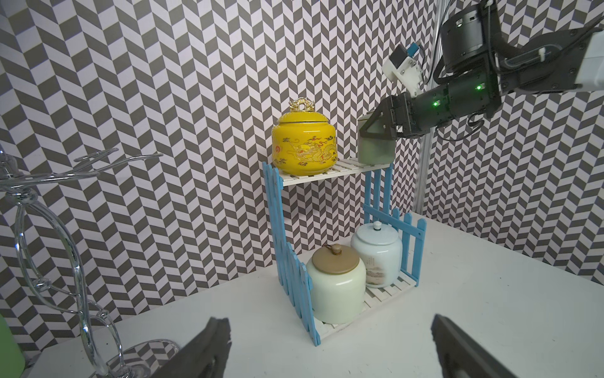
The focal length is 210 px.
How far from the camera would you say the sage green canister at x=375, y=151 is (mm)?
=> About 450 mm.
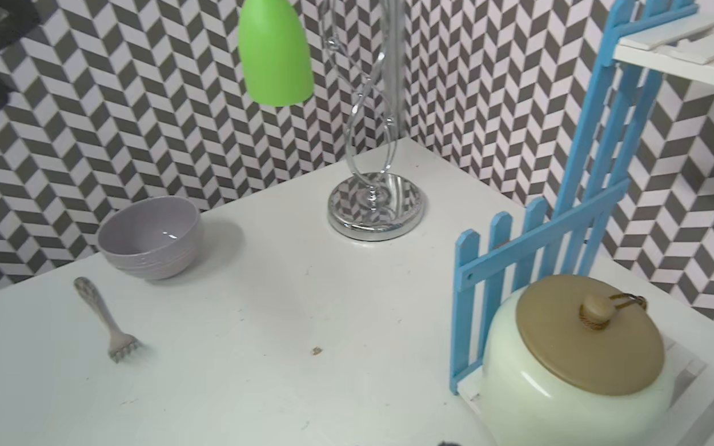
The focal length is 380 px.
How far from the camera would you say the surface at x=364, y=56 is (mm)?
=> About 710 mm.
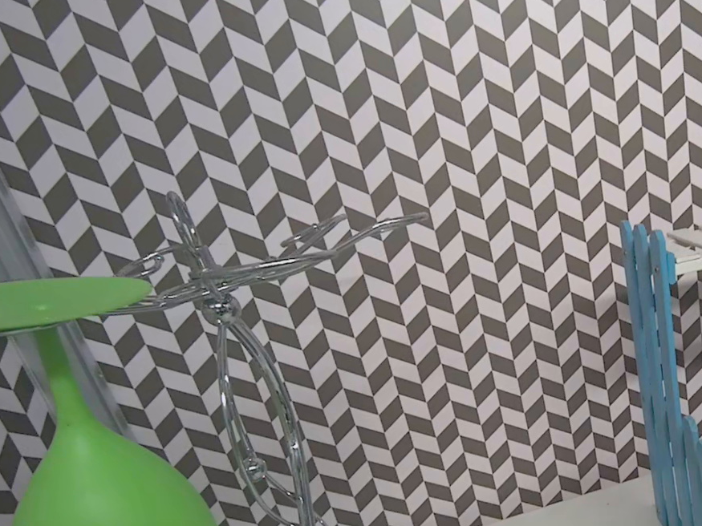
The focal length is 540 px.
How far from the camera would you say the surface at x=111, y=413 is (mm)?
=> About 608 mm.
